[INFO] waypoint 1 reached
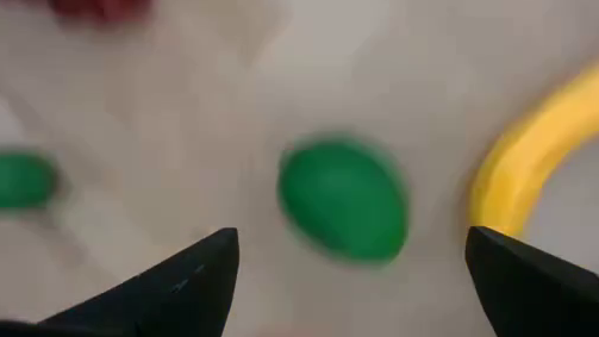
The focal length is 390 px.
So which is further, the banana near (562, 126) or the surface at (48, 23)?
The surface at (48, 23)
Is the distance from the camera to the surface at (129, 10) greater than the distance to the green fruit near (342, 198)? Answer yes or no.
Yes
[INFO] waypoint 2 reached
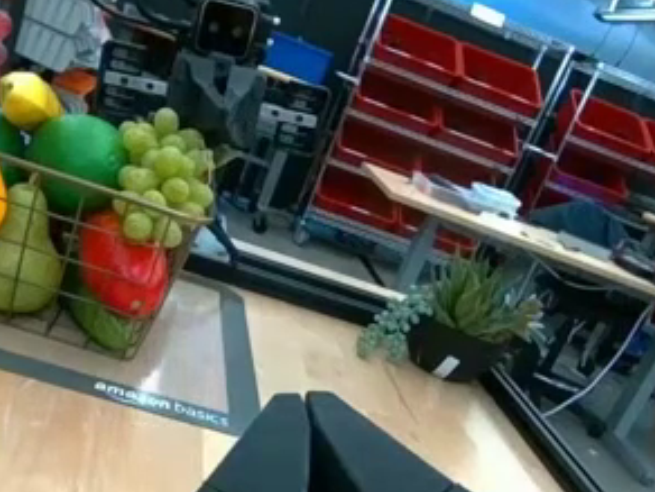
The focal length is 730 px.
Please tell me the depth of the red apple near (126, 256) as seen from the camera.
About 0.484 meters
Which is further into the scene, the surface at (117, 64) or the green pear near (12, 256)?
The surface at (117, 64)
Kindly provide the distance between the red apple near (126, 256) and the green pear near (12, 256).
About 0.077 meters
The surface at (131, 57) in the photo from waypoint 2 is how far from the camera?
About 0.563 meters
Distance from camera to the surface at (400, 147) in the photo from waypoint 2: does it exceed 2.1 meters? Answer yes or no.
Yes
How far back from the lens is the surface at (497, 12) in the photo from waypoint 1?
About 0.228 meters
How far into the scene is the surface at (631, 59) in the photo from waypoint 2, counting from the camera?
About 5.306 meters
